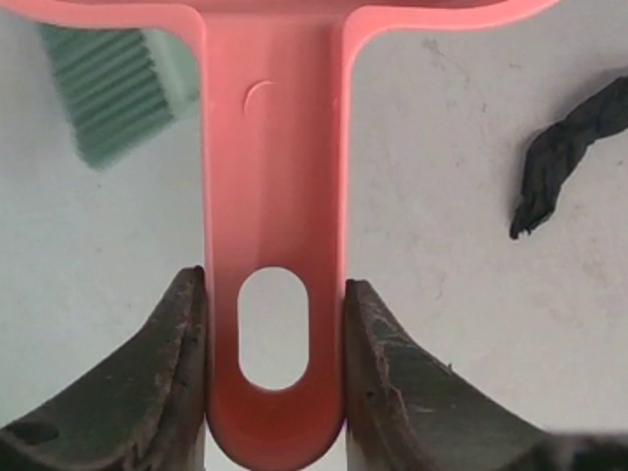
**distance camera the spot at <39, 178>**
Roughly 426 mm.

**Tell me which of the spot at <562, 222> and the spot at <316, 365> sits nearer to the lens.**
The spot at <316, 365>.

**Is the spot at <271, 72> at less than 260 mm from the camera?**
Yes.

**Does the spot at <463, 253> appear closer to the camera than the spot at <129, 121> in this picture?**
No.

**Straight-line distance, the spot at <562, 222> to the spot at <271, 72>?**
Roughly 366 mm.

